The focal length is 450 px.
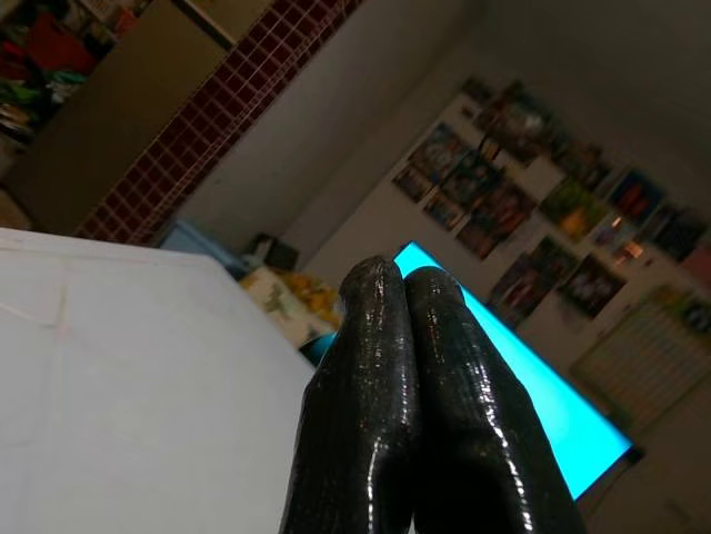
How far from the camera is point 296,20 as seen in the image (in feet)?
3.97

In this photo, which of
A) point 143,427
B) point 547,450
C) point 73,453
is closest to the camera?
point 547,450

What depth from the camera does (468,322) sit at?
2.89 inches

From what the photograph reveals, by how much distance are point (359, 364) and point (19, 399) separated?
0.30m

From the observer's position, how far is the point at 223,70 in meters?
1.23

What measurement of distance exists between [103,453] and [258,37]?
1.19 meters

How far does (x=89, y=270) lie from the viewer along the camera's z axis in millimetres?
440

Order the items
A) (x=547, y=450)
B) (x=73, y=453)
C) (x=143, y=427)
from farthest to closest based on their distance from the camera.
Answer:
1. (x=143, y=427)
2. (x=73, y=453)
3. (x=547, y=450)

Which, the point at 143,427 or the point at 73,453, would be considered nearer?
the point at 73,453

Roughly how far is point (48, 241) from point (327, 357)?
45.9 cm

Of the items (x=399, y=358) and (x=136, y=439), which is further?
(x=136, y=439)

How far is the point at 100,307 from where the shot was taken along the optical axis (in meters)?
0.41

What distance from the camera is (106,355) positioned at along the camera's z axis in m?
0.36

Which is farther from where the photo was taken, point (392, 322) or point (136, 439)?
point (136, 439)

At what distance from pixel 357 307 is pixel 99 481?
10.64 inches

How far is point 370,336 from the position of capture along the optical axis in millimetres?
67

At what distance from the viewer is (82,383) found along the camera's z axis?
0.32m

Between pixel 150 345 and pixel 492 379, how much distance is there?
0.41 metres

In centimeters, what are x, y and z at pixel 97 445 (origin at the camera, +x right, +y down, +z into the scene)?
(-16.0, 11.6, 28.4)

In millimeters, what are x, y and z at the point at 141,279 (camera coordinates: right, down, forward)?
(-233, 22, 504)

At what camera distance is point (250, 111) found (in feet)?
4.00

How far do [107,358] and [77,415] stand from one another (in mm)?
72

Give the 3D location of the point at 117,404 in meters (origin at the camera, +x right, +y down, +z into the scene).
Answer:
(-0.168, 0.103, 0.325)
